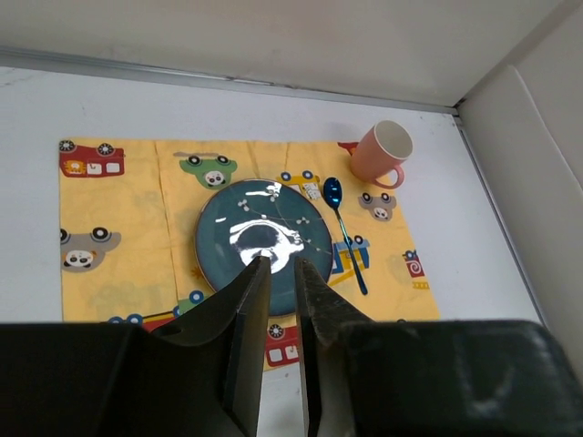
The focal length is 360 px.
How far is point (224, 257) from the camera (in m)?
0.50
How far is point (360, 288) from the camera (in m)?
0.59
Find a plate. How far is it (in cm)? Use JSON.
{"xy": [223, 237], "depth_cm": 50.8}
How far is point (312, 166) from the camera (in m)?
0.65
